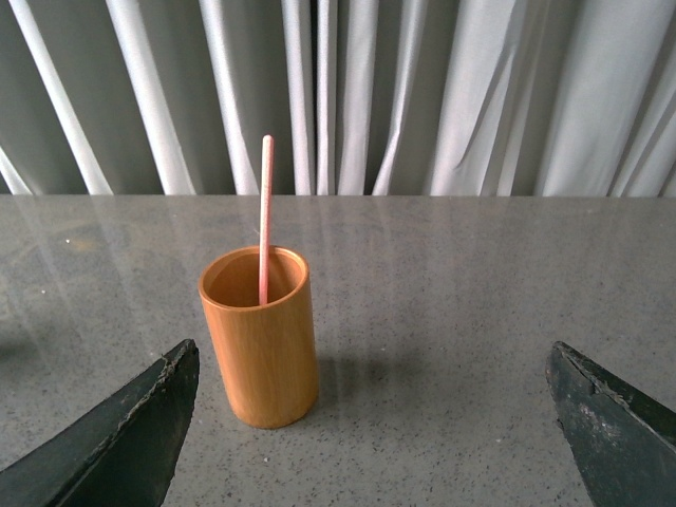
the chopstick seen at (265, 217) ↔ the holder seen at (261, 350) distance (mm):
105
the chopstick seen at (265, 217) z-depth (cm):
33.4
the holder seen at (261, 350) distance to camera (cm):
29.5
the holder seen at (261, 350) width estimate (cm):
7.4
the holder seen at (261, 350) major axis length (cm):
15.0
